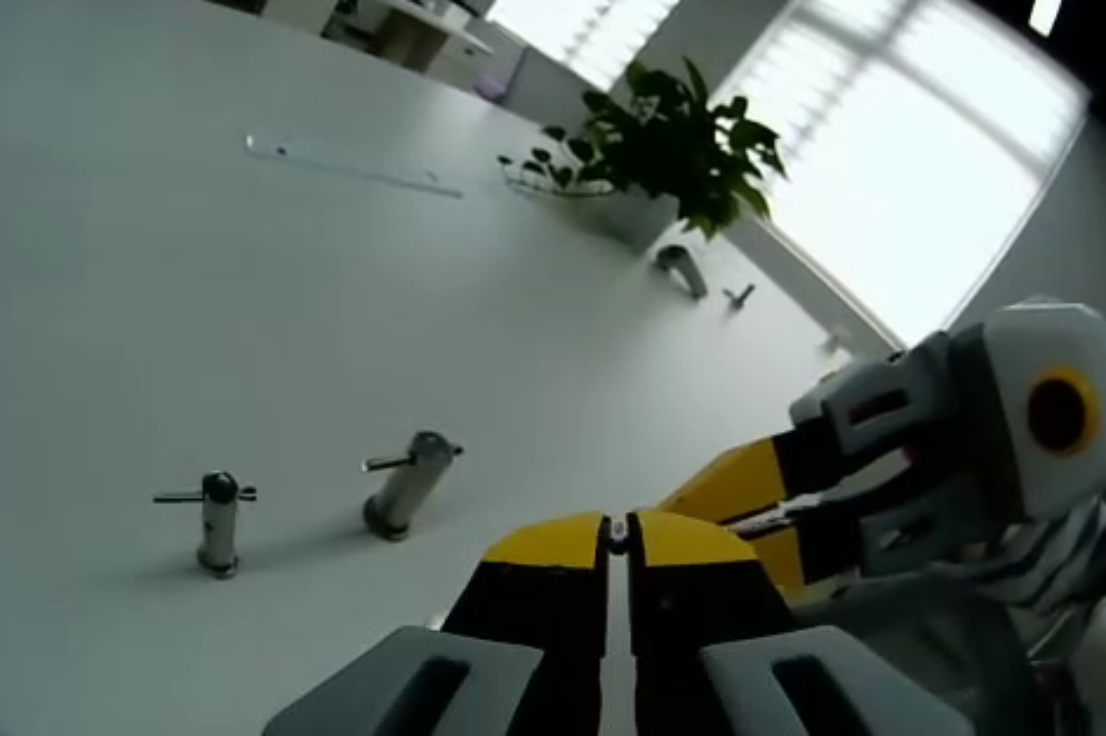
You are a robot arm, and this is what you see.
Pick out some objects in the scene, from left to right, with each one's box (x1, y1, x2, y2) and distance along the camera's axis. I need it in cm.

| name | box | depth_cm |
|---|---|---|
| small metal clamp | [153, 470, 259, 578] | 11.1 |
| small metal clamp | [362, 430, 464, 541] | 20.0 |
| green potted plant | [499, 59, 786, 247] | 89.1 |

